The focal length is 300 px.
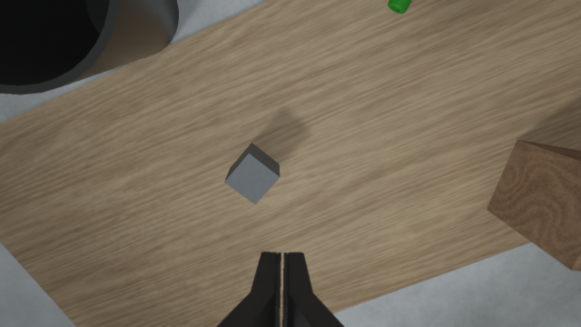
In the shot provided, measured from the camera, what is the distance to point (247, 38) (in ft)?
0.633

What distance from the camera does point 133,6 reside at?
0.351 ft

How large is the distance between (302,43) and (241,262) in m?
0.178

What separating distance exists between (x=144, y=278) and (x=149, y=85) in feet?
0.521

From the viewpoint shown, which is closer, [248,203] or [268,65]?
[268,65]

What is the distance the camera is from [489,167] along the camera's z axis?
9.19 inches

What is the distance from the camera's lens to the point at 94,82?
0.646ft

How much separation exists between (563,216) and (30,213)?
0.366 m

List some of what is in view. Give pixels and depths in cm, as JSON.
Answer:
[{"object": "cube", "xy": [253, 173], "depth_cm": 19.6}]

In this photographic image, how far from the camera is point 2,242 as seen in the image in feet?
0.761

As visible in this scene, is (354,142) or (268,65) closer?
(268,65)

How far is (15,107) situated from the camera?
7.95 inches

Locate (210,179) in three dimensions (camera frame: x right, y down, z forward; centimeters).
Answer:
(-6.0, 1.2, 22.4)

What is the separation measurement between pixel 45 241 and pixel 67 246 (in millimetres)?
16

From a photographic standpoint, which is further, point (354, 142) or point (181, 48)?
point (354, 142)

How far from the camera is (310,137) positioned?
0.217 metres

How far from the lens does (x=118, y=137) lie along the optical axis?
210mm

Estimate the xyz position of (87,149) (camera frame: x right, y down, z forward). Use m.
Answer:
(-0.143, -0.010, 0.212)
